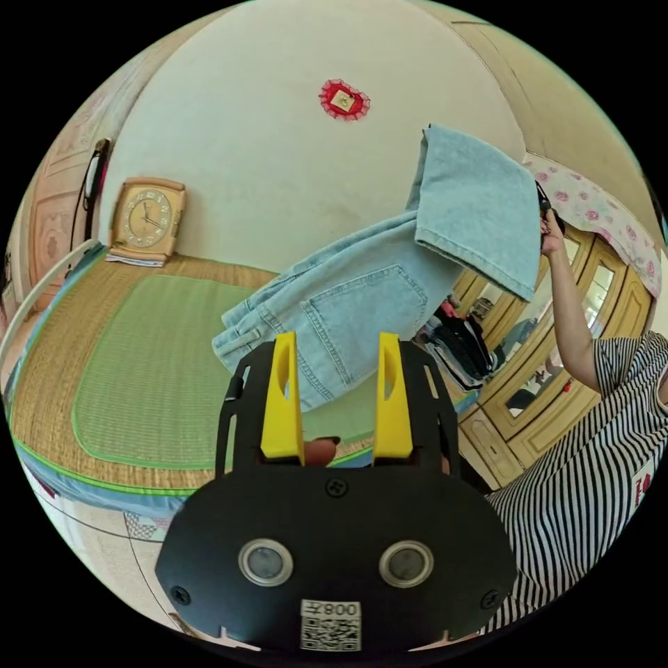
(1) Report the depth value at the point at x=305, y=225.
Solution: 39.0 in
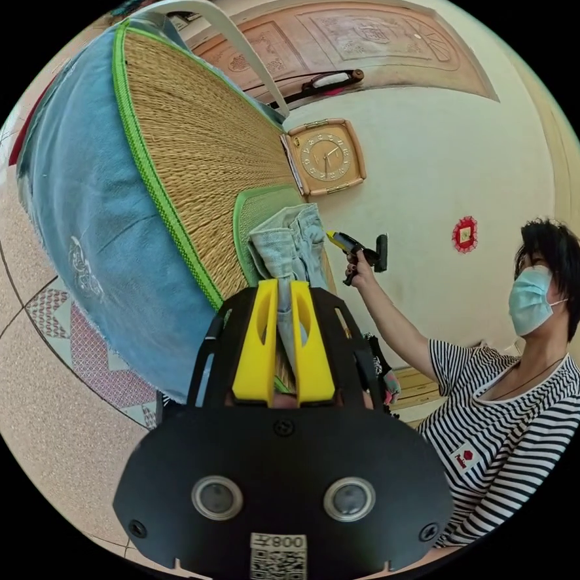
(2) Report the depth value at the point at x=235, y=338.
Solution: 3.2 in
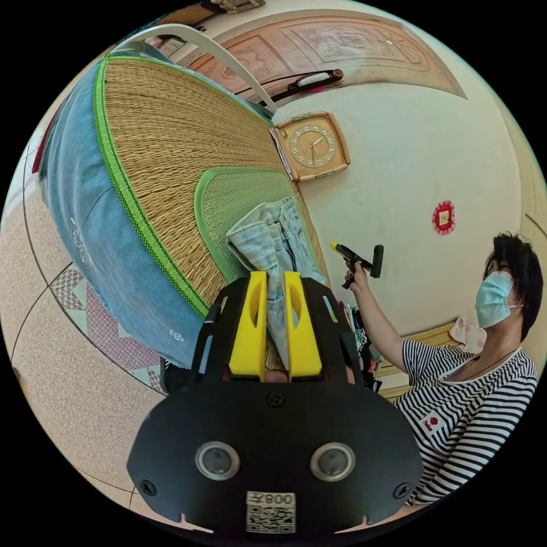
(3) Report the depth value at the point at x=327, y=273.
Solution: 52.6 in
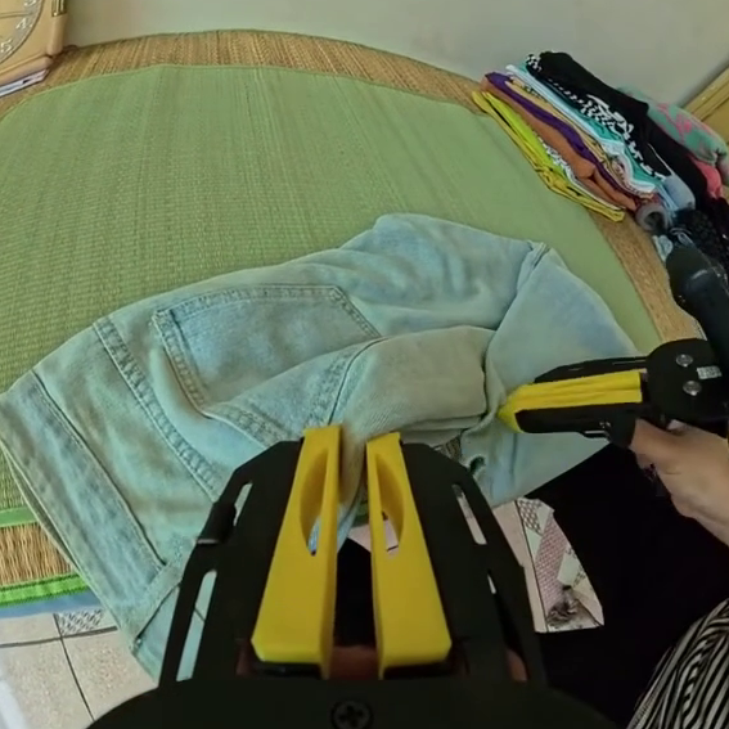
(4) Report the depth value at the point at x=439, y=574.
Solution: 2.7 in
